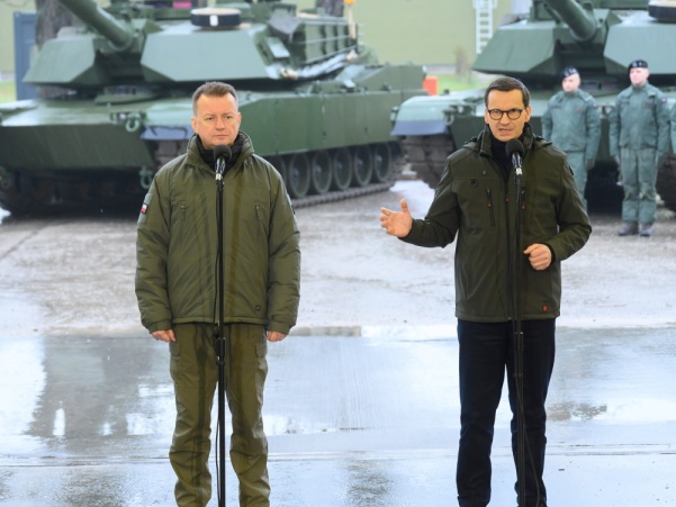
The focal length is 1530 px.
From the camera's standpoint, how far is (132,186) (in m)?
20.3

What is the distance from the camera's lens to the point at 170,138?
56.1 ft

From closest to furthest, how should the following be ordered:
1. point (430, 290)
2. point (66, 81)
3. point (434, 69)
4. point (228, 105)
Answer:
point (228, 105) < point (430, 290) < point (66, 81) < point (434, 69)

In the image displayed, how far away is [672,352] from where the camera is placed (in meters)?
9.04

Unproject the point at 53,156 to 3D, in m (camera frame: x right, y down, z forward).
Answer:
(-3.34, -1.14, 17.87)

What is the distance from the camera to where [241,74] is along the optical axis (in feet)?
62.6

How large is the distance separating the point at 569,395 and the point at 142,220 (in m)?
3.17

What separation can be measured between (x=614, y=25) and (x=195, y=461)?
13863 millimetres

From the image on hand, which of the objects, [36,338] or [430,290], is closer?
[36,338]

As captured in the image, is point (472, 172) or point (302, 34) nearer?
point (472, 172)

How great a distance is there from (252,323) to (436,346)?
3.99m

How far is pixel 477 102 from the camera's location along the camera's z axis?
1808cm

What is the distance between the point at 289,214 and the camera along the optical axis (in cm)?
564

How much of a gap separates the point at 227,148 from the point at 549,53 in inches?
536

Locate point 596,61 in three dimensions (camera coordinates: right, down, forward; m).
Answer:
(3.16, -2.35, 18.68)

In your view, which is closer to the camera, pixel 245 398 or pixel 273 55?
pixel 245 398

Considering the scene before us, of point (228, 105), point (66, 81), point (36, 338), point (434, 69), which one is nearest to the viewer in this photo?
point (228, 105)

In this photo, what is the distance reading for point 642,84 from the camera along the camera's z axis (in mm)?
15707

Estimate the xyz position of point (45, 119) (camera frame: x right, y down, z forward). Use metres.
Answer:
(-3.44, -1.57, 17.90)

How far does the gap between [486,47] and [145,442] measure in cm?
1320

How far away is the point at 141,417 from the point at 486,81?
138ft

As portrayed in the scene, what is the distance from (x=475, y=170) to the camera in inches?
223

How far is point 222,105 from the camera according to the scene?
18.0 feet
